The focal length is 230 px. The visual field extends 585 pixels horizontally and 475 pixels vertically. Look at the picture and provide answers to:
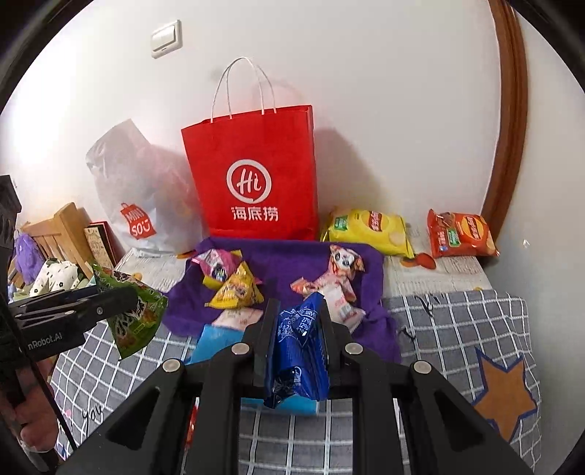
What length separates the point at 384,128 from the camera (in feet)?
1.290

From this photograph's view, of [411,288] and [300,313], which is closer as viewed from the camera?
[300,313]

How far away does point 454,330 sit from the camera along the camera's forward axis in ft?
0.909

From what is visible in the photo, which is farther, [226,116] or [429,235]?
[429,235]

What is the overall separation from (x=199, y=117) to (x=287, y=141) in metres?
0.260

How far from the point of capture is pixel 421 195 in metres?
0.467

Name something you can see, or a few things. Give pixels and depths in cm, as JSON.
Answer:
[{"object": "blue snack packet", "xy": [300, 351], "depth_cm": 8.1}, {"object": "green packet", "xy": [141, 322], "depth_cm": 13.9}]

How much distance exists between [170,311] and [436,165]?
23.71 inches

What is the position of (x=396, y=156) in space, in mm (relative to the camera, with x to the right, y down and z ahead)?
(217, -200, 425)

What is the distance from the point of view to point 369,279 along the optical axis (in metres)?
0.349

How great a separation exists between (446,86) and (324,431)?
635 mm

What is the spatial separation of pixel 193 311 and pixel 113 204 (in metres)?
0.323

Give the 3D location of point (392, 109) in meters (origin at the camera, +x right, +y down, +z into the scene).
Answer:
(0.195, -0.283, 0.365)

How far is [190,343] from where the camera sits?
11.82 inches

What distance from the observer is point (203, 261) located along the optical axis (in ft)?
1.153

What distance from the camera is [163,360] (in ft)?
0.895

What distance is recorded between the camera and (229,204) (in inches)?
16.33
